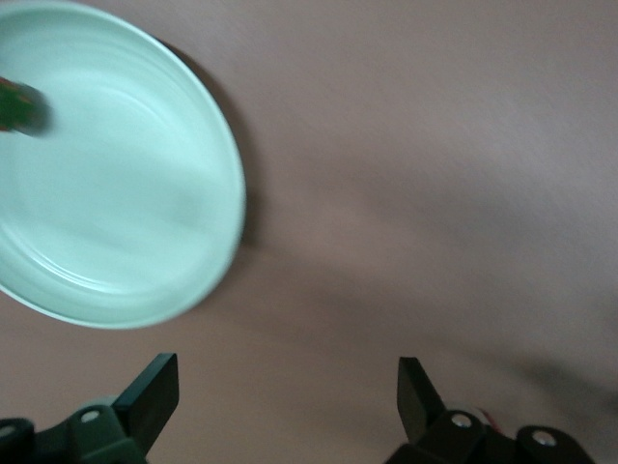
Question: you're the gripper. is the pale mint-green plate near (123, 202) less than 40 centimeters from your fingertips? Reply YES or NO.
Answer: YES

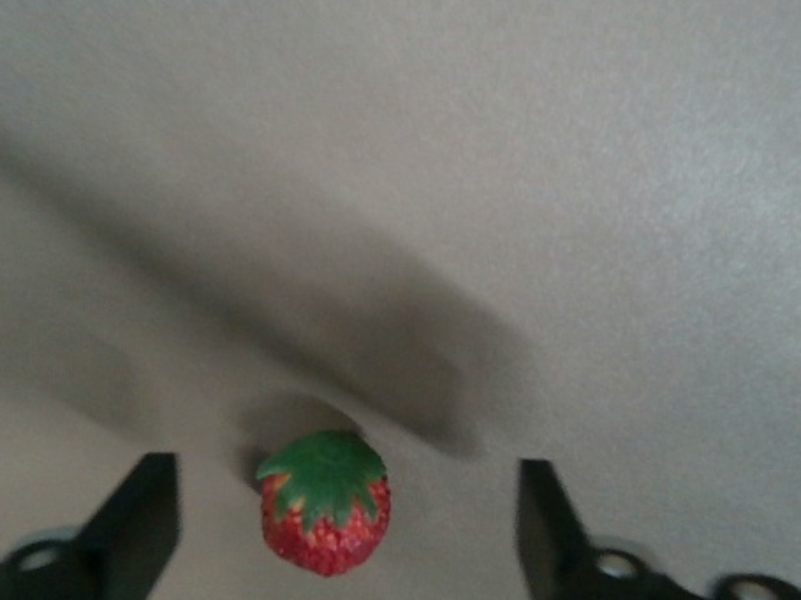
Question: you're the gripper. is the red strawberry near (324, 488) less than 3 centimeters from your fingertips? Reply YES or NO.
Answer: YES

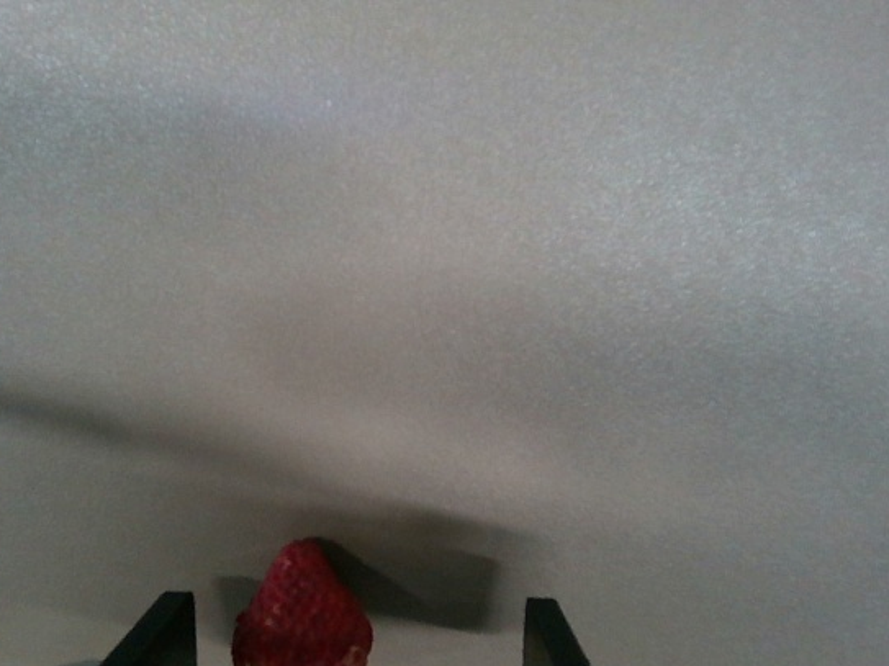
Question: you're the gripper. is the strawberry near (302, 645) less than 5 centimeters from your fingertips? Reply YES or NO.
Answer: YES

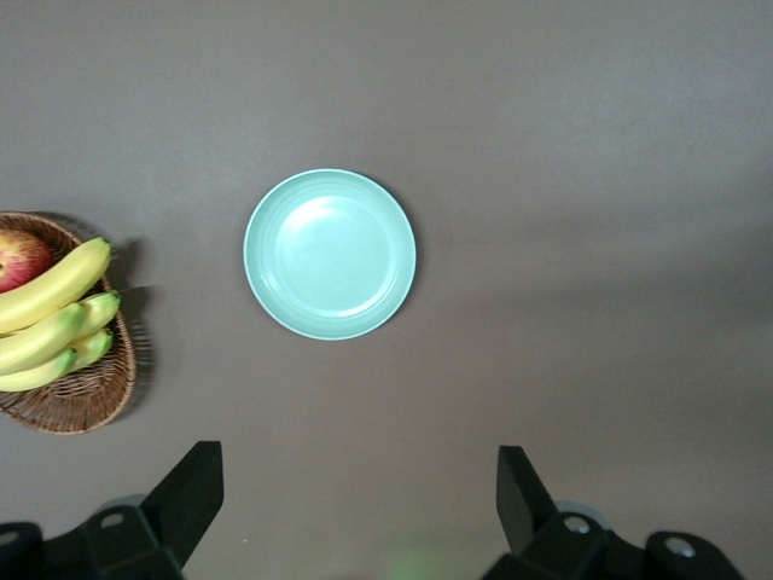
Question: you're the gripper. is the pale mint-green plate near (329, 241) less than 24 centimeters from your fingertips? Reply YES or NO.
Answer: NO

